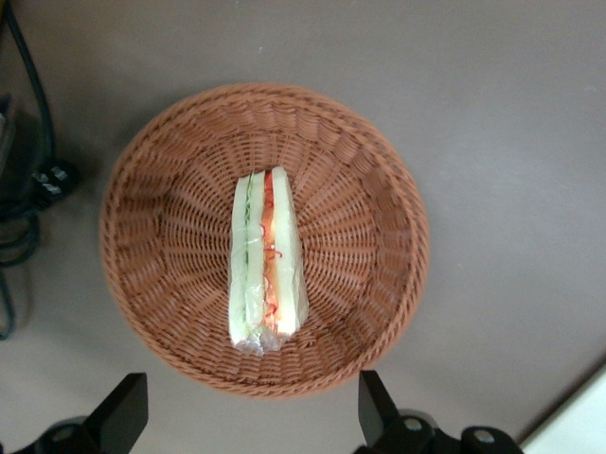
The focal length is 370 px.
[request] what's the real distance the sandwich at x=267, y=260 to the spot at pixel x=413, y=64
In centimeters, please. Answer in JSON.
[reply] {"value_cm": 21.8}
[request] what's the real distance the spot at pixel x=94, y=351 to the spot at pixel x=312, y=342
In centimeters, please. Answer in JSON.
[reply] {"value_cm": 25.2}
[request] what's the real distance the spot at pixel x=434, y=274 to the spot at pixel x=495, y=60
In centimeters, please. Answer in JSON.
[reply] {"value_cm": 20.7}
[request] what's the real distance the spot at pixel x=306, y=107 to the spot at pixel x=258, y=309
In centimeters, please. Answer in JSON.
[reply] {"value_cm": 16.7}
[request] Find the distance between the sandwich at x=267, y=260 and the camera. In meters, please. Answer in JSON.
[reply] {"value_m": 0.282}
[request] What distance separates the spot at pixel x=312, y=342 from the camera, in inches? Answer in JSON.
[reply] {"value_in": 15.1}
